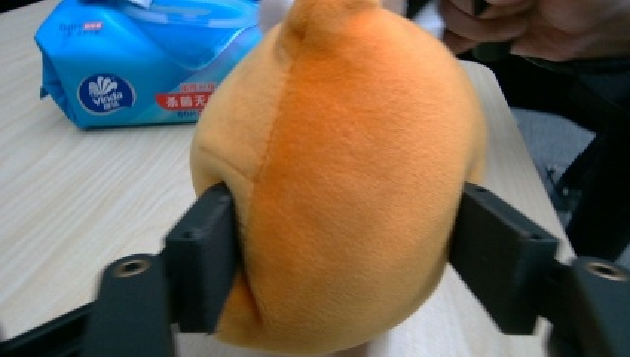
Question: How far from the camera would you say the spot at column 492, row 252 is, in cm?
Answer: 7 cm

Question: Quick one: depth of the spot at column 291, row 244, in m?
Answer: 0.07 m

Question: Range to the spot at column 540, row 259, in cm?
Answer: 7 cm

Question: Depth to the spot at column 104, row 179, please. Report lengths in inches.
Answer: 8 in

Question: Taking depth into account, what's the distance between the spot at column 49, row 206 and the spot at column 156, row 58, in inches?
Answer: 4 in

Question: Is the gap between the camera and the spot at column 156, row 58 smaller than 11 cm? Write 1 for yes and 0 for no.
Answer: 0

